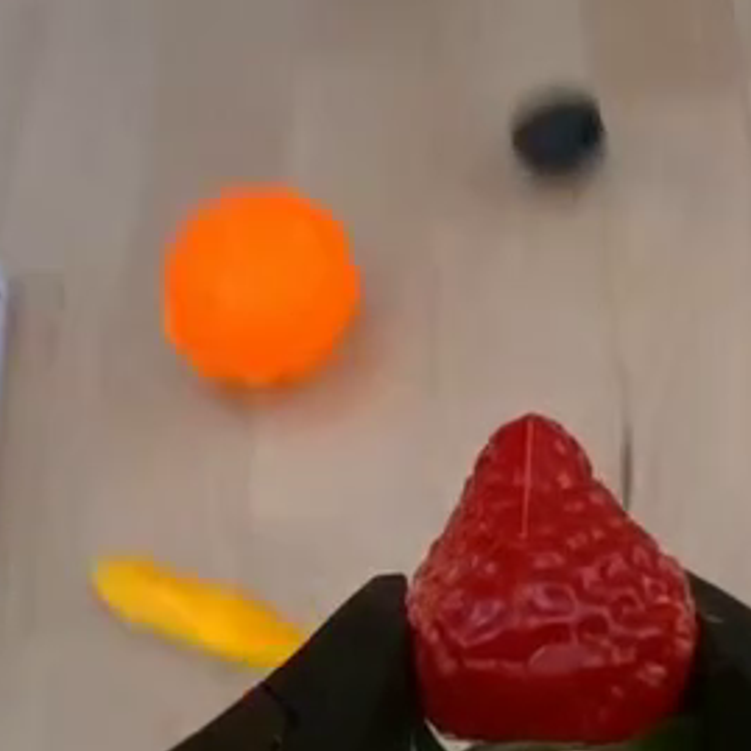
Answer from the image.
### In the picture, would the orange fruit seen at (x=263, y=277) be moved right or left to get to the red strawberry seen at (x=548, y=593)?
Right.

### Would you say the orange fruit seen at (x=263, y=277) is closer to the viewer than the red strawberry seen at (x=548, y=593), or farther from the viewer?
Farther.

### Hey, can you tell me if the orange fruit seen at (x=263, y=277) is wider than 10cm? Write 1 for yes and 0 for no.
0

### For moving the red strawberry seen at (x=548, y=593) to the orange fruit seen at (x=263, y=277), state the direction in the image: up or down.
Up.

